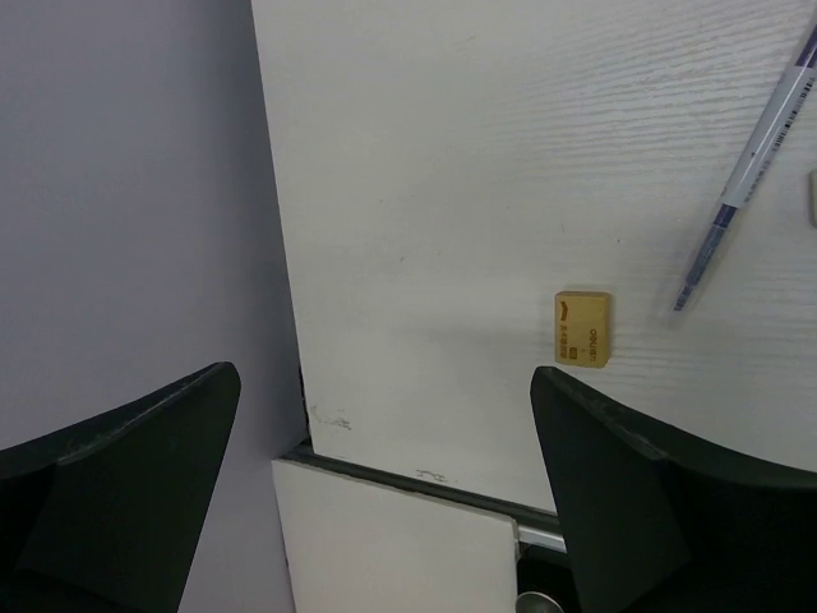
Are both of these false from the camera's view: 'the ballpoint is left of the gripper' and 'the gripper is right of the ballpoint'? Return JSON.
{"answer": "yes"}
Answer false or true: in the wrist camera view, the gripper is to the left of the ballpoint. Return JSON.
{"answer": "true"}
